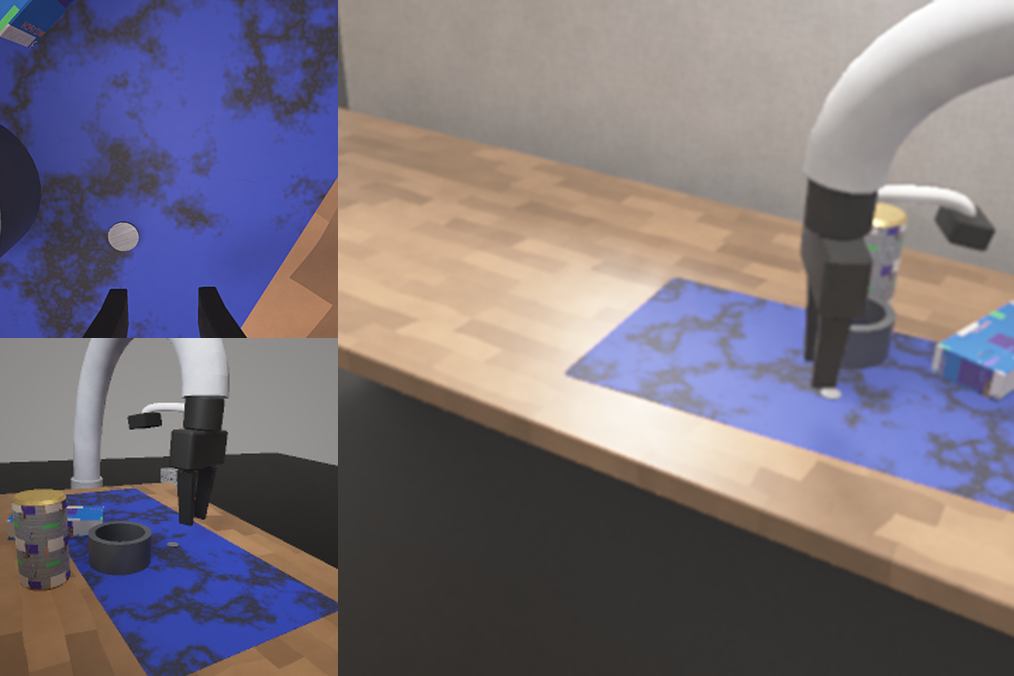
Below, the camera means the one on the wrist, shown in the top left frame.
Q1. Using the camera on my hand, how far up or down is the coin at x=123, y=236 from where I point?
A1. up: 2.2 centimeters

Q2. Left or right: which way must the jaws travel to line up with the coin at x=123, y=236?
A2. left

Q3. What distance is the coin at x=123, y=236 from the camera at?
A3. roughly 20.4 centimeters

